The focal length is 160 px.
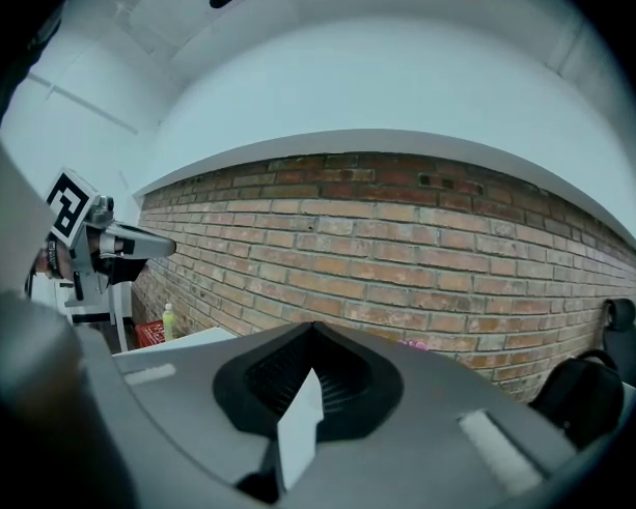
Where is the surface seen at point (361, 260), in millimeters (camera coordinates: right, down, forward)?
(122, 18, 433)

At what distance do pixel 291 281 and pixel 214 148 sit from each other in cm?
60.1

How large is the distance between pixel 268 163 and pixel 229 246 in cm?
36.9

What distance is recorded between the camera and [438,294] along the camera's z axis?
361 mm

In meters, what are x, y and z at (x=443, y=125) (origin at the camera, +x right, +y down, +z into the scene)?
(0.312, -0.313, 0.254)

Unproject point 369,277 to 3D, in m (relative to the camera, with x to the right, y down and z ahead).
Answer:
(0.143, 0.063, 0.420)

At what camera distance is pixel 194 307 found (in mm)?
624

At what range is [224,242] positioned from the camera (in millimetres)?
591

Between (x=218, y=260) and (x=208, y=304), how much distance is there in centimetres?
20.5

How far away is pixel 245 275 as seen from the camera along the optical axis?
0.545m

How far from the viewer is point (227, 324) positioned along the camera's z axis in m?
0.552

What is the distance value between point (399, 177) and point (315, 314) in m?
0.485

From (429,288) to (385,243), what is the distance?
175 mm

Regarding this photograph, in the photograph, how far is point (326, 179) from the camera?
0.482 meters

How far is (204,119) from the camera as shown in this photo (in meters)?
0.560

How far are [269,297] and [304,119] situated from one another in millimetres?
563

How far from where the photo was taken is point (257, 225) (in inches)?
21.47

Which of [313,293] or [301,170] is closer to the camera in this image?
[313,293]

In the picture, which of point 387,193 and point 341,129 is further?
point 387,193

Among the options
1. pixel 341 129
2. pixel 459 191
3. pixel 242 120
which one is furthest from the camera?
pixel 242 120

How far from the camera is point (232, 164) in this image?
0.549m

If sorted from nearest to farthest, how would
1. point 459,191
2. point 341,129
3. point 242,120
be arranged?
point 341,129 → point 459,191 → point 242,120

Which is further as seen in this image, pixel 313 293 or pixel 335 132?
pixel 313 293
